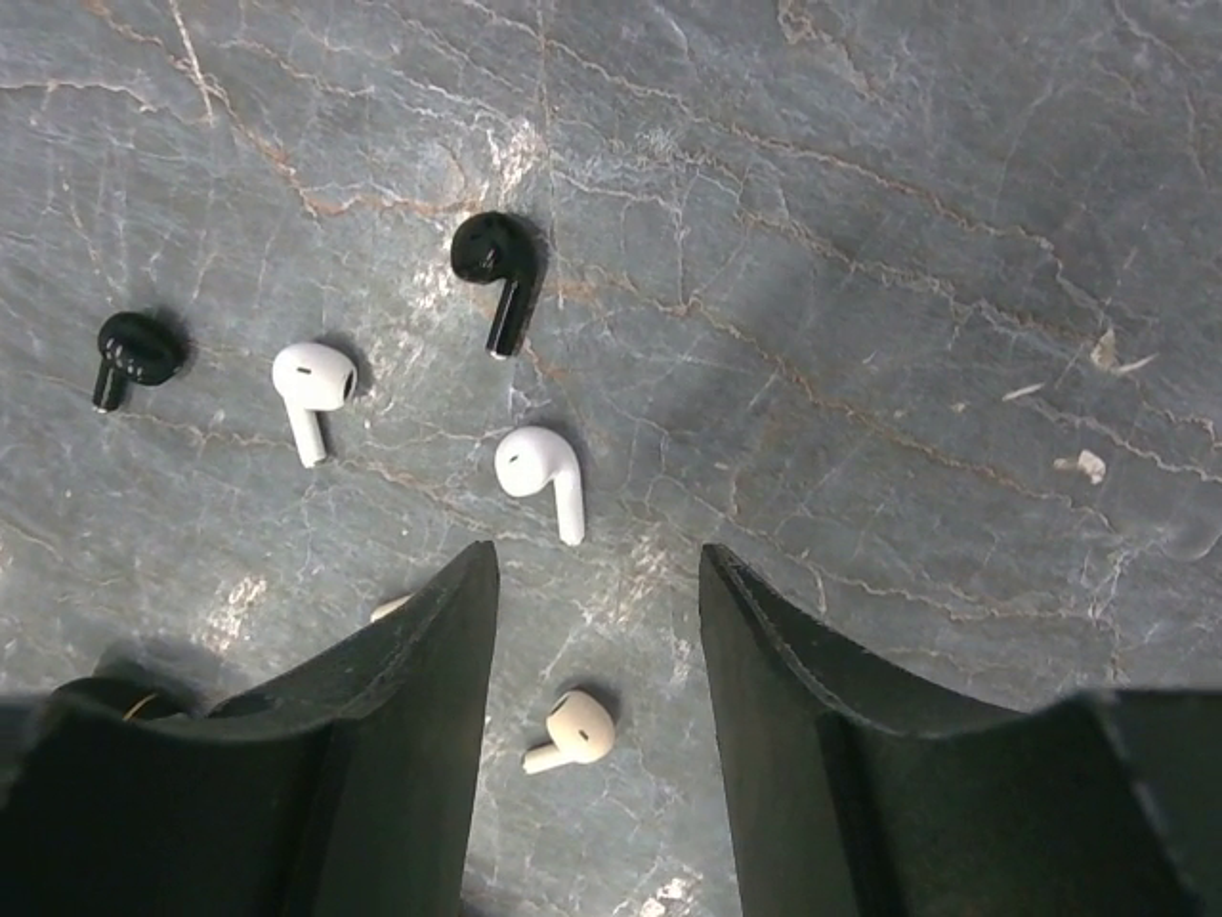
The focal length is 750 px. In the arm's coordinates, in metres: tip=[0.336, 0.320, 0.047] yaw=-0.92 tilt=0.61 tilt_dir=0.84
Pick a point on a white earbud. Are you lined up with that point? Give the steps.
White earbud: at (579, 721)
Where the gripper would land if lowered straight down: (617, 509)
Gap right in the picture ≈ -0.009 m
Gap up in the picture ≈ -0.055 m
Picture right, in the arm's axes = (cos(yaw), sin(yaw)) = (cos(-0.92), sin(-0.92)) = (0.606, -0.796)
Picture up, in the arm's axes = (-sin(yaw), cos(yaw)) = (0.796, 0.606)
Move = gap right × picture right + gap up × picture up = -0.009 × (0.606, -0.796) + (-0.055) × (0.796, 0.606) = (-0.049, -0.026) m
New position = tip + move = (0.336, 0.320) + (-0.049, -0.026) = (0.287, 0.294) m
Distance to move = √((-0.049)² + (-0.026)²) = 0.055 m
Lined up (within 0.02 m)? 0.055 ≥ 0.02, so no
